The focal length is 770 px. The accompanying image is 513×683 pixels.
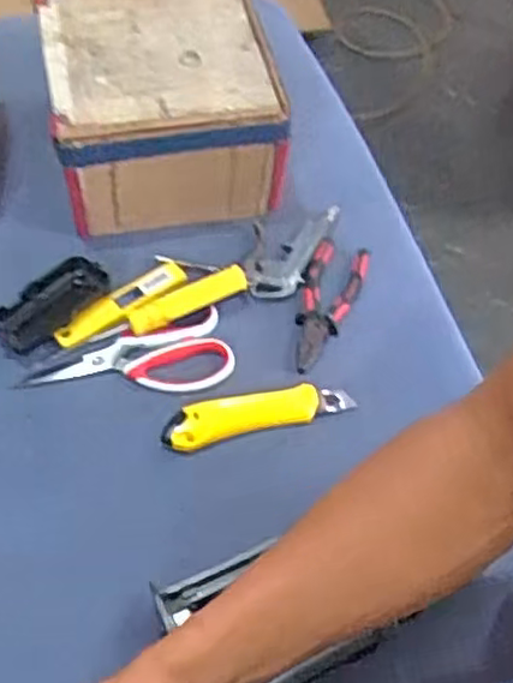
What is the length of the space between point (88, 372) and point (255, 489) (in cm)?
17.9

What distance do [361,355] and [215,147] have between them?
0.767 feet

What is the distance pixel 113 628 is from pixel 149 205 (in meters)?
0.389

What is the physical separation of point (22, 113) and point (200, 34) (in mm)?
227

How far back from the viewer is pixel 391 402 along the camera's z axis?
0.686m

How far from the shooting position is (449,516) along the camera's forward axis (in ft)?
1.293

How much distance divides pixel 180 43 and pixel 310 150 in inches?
8.17

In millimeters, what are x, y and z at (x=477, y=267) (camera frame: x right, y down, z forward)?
(522, -175, 1838)

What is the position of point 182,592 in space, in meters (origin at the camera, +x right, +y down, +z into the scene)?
(-0.055, 0.184, 0.561)

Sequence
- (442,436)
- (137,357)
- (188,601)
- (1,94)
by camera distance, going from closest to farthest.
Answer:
1. (442,436)
2. (188,601)
3. (137,357)
4. (1,94)

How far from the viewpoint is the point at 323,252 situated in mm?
766

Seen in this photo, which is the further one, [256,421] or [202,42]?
[202,42]

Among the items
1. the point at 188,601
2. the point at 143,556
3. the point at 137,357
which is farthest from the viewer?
the point at 137,357

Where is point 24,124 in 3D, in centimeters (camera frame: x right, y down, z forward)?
(-25.2, -23.6, 84.0)

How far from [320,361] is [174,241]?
195mm

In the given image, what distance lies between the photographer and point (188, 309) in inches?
27.64

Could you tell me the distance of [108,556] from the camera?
620 mm

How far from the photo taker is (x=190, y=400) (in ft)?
2.187

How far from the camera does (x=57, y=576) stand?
609mm

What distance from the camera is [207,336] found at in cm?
70.6

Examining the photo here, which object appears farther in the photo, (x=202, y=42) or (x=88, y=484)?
(x=202, y=42)

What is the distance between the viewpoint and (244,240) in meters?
0.768

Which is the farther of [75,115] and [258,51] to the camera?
[258,51]
